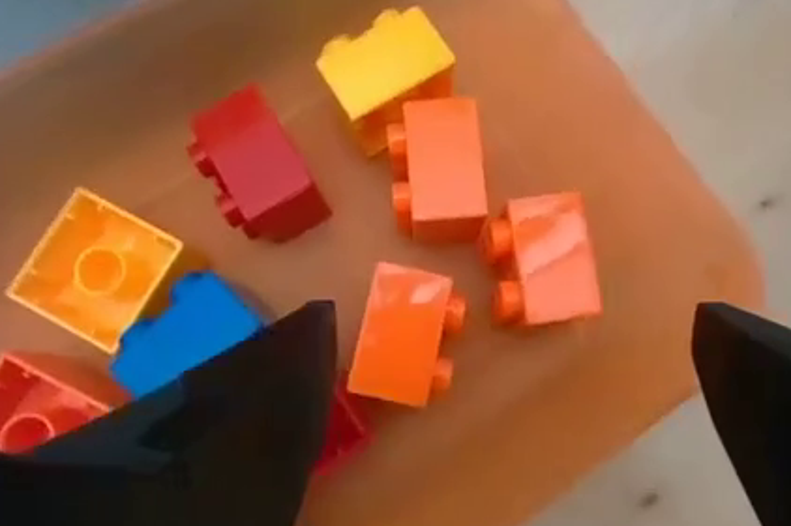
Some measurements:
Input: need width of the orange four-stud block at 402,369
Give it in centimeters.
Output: 2 cm.
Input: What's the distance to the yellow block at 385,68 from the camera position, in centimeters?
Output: 16 cm.
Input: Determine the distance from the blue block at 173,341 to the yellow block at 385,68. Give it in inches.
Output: 3 in.
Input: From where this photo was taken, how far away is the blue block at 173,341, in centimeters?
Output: 14 cm.
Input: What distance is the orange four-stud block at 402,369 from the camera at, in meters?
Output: 0.14 m.
